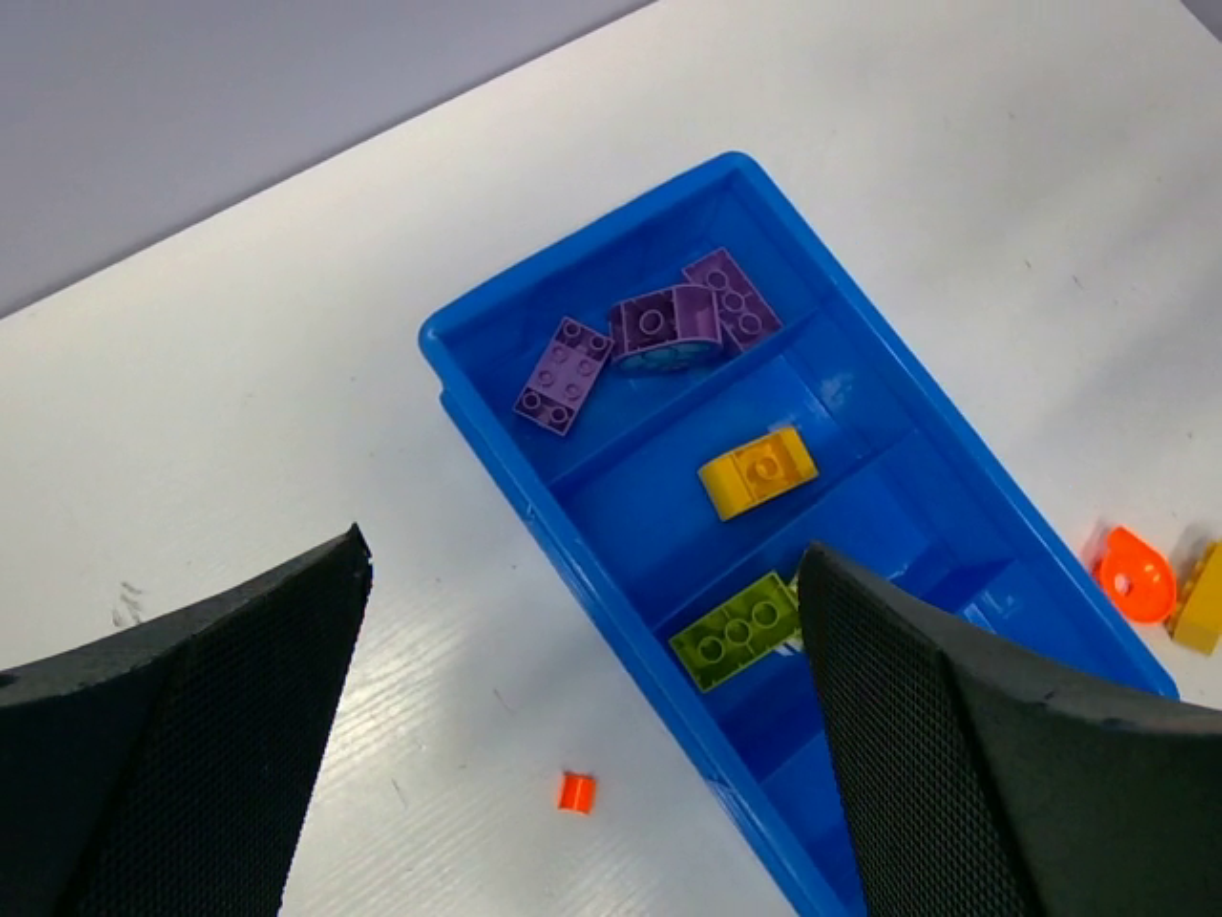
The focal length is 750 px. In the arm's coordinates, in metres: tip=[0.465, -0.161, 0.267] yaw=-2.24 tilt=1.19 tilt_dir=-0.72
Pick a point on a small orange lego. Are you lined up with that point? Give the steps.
Small orange lego: at (579, 788)
Spot straight below the gripper: (536, 643)
Offset right in the image ≈ 0.024 m
Offset up in the image ≈ -0.070 m
Image right, in the arm's axes = (cos(yaw), sin(yaw)) = (cos(-2.24), sin(-2.24)) = (-0.620, -0.784)
Image up, in the arm's axes = (-sin(yaw), cos(yaw)) = (0.784, -0.620)
Move = offset right · image right + offset up · image up = 0.024 · (-0.620, -0.784) + (-0.070) · (0.784, -0.620) = (-0.070, 0.025) m
New position = tip + move = (0.465, -0.161) + (-0.070, 0.025) = (0.395, -0.136) m
Distance to move = √((-0.070)² + 0.025²) = 0.074 m
Lined up (within 0.02 m)? 0.074 ≥ 0.02, so no
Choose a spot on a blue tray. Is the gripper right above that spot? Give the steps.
Blue tray: at (909, 495)
Spot straight below the gripper: (536, 643)
Offset right in the image ≈ 0.206 m
Offset up in the image ≈ 0.084 m
Image right, in the arm's axes = (cos(yaw), sin(yaw)) = (cos(-2.24), sin(-2.24)) = (-0.620, -0.784)
Image up, in the arm's axes = (-sin(yaw), cos(yaw)) = (0.784, -0.620)
Move = offset right · image right + offset up · image up = 0.206 · (-0.620, -0.784) + 0.084 · (0.784, -0.620) = (-0.062, -0.214) m
New position = tip + move = (0.465, -0.161) + (-0.062, -0.214) = (0.403, -0.375) m
Distance to move = √((-0.062)² + (-0.214)²) = 0.223 m
Lined up (within 0.02 m)? 0.223 ≥ 0.02, so no
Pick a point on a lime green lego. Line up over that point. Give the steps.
Lime green lego: at (745, 629)
Spot straight below the gripper: (536, 643)
Offset right in the image ≈ 0.102 m
Offset up in the image ≈ 0.006 m
Image right, in the arm's axes = (cos(yaw), sin(yaw)) = (cos(-2.24), sin(-2.24)) = (-0.620, -0.784)
Image up, in the arm's axes = (-sin(yaw), cos(yaw)) = (0.784, -0.620)
Move = offset right · image right + offset up · image up = 0.102 · (-0.620, -0.784) + 0.006 · (0.784, -0.620) = (-0.059, -0.084) m
New position = tip + move = (0.465, -0.161) + (-0.059, -0.084) = (0.406, -0.245) m
Distance to move = √((-0.059)² + (-0.084)²) = 0.103 m
Lined up to begin with (within 0.02 m)? 0.103 ≥ 0.02, so no
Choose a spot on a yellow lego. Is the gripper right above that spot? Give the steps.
Yellow lego: at (774, 463)
Spot straight below the gripper: (536, 643)
Offset right in the image ≈ 0.125 m
Offset up in the image ≈ 0.096 m
Image right, in the arm's axes = (cos(yaw), sin(yaw)) = (cos(-2.24), sin(-2.24)) = (-0.620, -0.784)
Image up, in the arm's axes = (-sin(yaw), cos(yaw)) = (0.784, -0.620)
Move = offset right · image right + offset up · image up = 0.125 · (-0.620, -0.784) + 0.096 · (0.784, -0.620) = (-0.002, -0.158) m
New position = tip + move = (0.465, -0.161) + (-0.002, -0.158) = (0.463, -0.319) m
Distance to move = √((-0.002)² + (-0.158)²) = 0.158 m
Lined up (within 0.02 m)? 0.158 ≥ 0.02, so no
